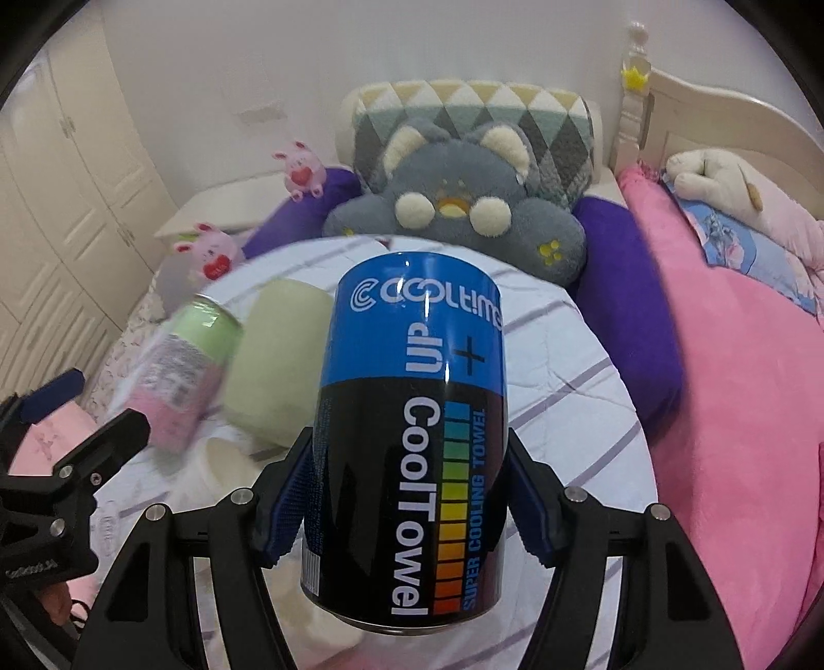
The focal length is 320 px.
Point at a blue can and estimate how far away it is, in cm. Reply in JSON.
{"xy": [407, 513], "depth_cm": 6.8}
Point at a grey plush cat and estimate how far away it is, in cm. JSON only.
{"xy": [464, 191], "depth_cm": 65.0}
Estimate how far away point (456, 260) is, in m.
0.10
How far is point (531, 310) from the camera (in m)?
0.26
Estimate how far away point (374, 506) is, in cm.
7.0
